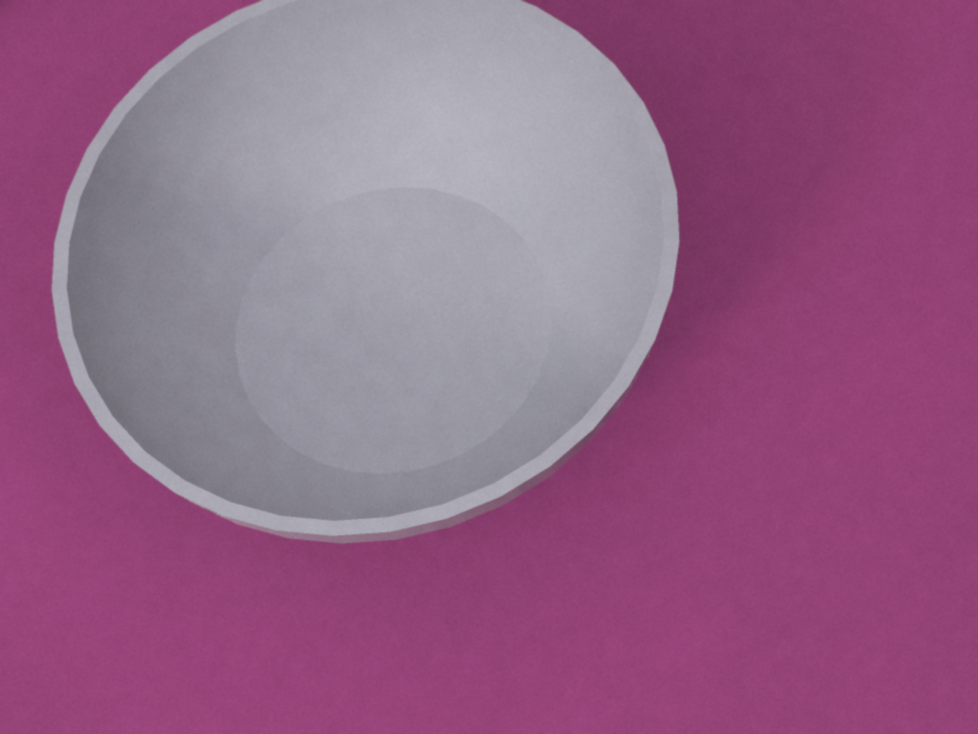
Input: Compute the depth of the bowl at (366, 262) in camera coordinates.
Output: Approximately 590 mm.
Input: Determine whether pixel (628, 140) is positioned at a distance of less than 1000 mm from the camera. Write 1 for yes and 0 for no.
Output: 1
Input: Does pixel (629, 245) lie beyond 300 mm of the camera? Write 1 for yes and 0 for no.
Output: 1
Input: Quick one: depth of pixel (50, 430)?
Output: Depth: 587 mm.
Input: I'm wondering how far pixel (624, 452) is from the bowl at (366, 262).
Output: About 70 mm, straight-line.
